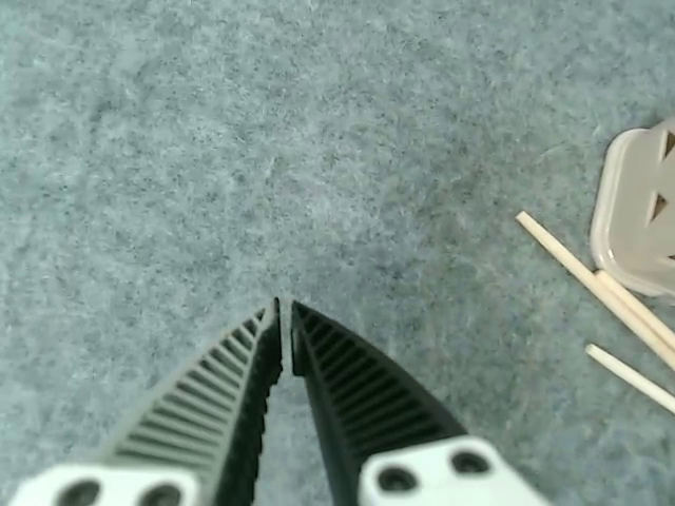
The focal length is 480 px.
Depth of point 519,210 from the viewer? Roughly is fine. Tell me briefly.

Around 7 inches.

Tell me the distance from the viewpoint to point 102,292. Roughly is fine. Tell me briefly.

Roughly 6 inches from the viewpoint.

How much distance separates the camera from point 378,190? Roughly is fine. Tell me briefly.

I'd estimate 6 inches.

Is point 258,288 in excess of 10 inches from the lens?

No

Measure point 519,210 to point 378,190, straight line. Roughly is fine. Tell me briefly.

approx 2 inches

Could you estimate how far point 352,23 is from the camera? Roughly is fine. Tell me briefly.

Point 352,23 sits about 7 inches away.

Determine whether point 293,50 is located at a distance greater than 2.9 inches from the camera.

Yes

